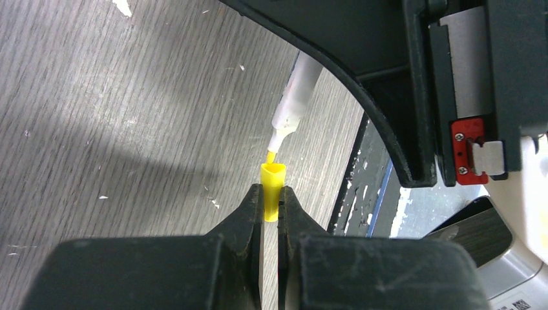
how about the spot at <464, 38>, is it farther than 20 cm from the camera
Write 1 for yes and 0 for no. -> 0
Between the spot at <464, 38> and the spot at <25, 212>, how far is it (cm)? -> It's about 15.8 cm.
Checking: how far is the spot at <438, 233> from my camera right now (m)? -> Around 0.125 m.
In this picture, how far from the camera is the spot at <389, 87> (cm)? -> 9.0 cm, roughly.
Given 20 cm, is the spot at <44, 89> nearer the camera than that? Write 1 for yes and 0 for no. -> 1
